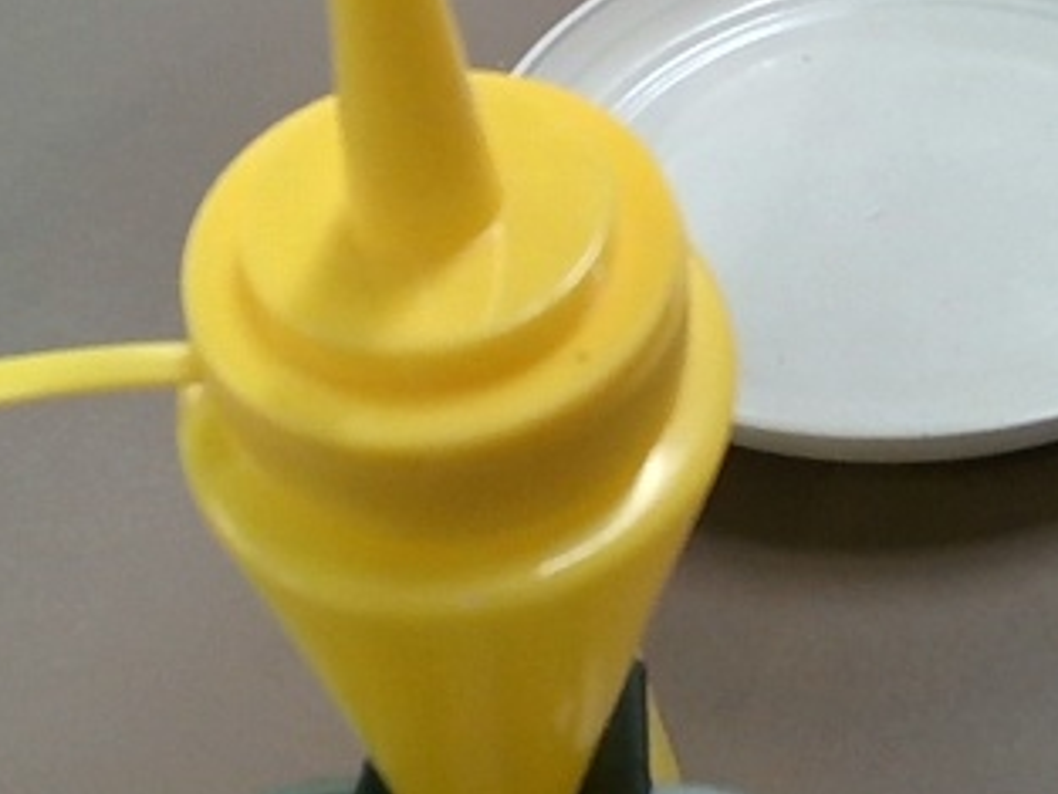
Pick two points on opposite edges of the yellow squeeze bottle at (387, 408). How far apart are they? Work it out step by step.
True size ≈ 3.8 cm
Opposite edges: (193, 349), (698, 502)
Size in pixels = sqrt((698 - 193)^2 + (502 - 349)^2) = 528 px
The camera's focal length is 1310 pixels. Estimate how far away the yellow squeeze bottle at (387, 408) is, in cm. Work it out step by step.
Depth = focal length * true size / size in pixels = 1310 * 3.8 / 528 = 9.4 cm
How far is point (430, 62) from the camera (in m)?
0.08
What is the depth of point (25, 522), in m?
0.29
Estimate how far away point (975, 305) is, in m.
0.28
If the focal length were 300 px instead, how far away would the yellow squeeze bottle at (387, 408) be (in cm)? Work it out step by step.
Depth = focal length * true size / size in pixels = 300 * 3.8 / 528 = 2.2 cm
